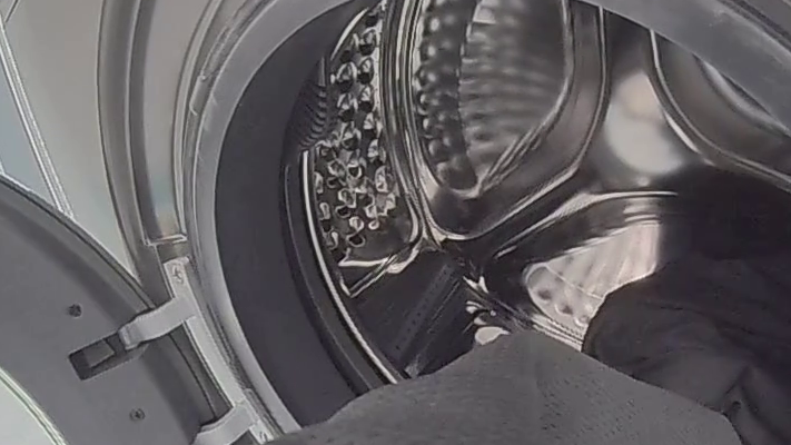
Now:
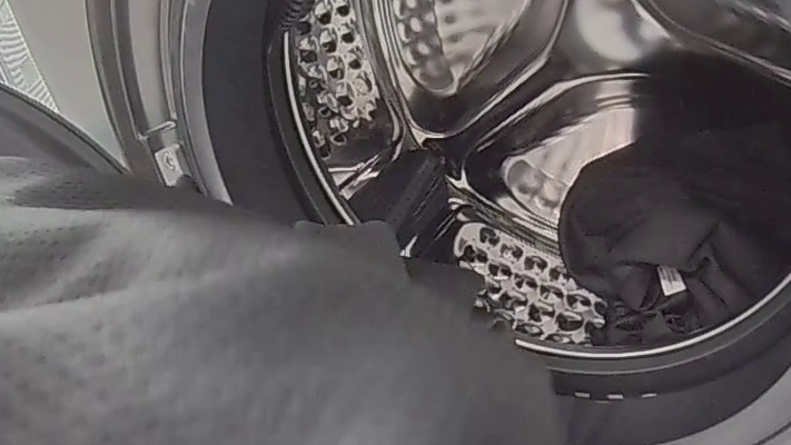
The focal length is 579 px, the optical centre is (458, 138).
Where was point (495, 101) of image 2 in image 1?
[519, 207]
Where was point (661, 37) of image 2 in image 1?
[692, 152]
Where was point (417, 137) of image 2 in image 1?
[437, 238]
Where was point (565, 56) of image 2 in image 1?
[594, 166]
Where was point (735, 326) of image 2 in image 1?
out of view
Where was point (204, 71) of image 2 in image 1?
[217, 195]
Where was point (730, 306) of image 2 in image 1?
out of view
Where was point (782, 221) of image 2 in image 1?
out of view
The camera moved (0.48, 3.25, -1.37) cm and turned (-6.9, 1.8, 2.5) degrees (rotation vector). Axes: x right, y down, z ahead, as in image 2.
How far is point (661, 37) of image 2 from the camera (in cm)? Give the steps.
Same point in image 1: (692, 152)
Lens distortion: too large to triangulate
Estimated depth ≈ 43.3 cm
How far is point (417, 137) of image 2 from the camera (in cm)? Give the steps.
Same point in image 1: (437, 238)
Lens distortion: small
Without the rotation = (437, 238) rotated by (6.9, -1.8, -2.5) degrees = (422, 169)
Shift in y = 169 − 137 = 32 px
Pixels from centre = 169 − 138 = 31 px
Depth = (focal length × move down − pixels from centre × move ahead) / shift = (579 × 3.25 − 31 × (-1.37)) / 32 = (1881.75 − (-42.47)) / 32 = 1924.22 / 32 = 60.1 cm
